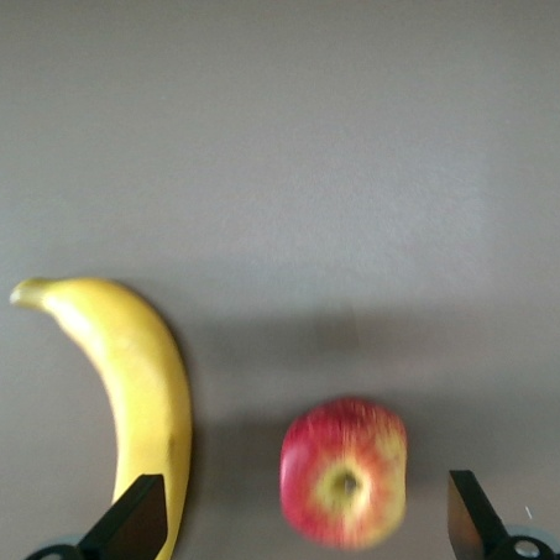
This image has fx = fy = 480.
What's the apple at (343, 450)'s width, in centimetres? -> 6.3 cm
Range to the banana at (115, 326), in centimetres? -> 26.4 cm
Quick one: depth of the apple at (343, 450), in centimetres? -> 24.1 cm
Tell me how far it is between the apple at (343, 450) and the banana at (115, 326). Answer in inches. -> 5.6 in
